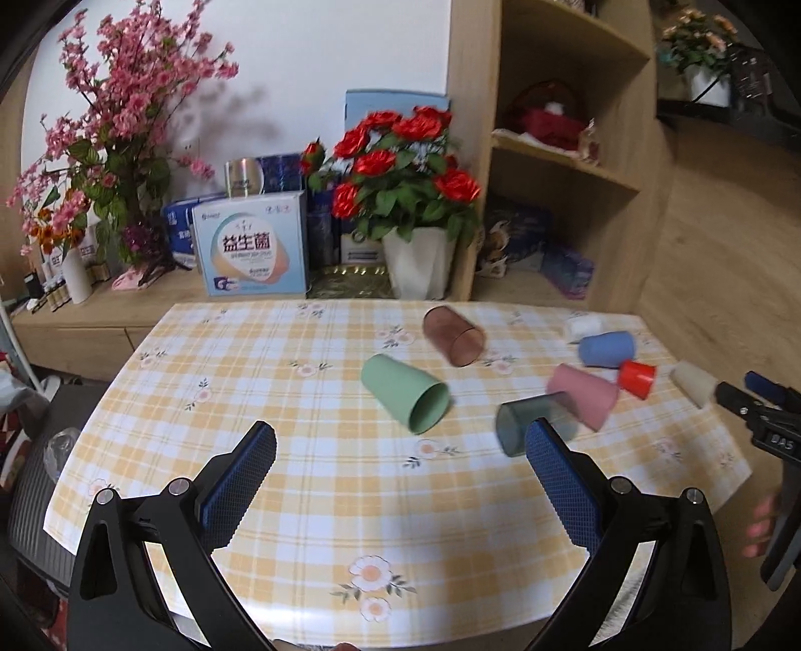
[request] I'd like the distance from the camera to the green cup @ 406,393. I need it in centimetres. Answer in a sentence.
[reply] The camera sees the green cup @ 406,393 at a depth of 34.4 centimetres.
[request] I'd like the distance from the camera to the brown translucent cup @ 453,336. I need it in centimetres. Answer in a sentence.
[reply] The camera sees the brown translucent cup @ 453,336 at a depth of 45.1 centimetres.
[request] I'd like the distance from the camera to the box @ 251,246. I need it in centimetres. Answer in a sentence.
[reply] The camera sees the box @ 251,246 at a depth of 63.1 centimetres.
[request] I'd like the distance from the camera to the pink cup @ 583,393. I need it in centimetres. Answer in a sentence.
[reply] The camera sees the pink cup @ 583,393 at a depth of 36.6 centimetres.
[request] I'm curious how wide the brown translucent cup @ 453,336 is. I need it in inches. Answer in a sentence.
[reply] The width across the brown translucent cup @ 453,336 works out to 2.6 inches.
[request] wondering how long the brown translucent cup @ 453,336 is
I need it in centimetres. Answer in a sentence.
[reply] The actual length of the brown translucent cup @ 453,336 is close to 11.3 centimetres.
